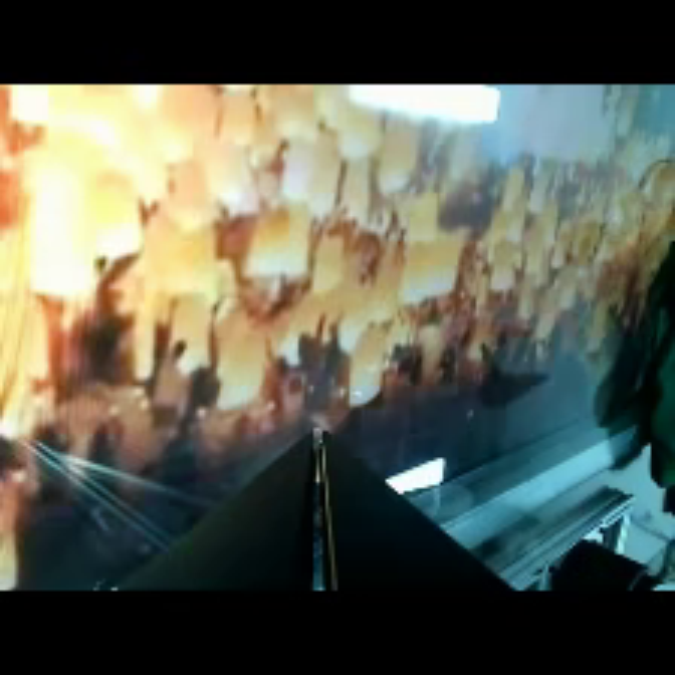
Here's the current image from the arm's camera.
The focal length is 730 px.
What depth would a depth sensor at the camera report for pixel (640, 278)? Close to 0.760 metres.
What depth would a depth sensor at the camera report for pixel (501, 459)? Close to 0.644 metres.
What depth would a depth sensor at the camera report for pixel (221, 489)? Close to 0.398 metres.
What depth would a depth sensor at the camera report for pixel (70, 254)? Close to 0.299 metres.
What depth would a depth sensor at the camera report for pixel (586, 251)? Close to 0.647 metres.
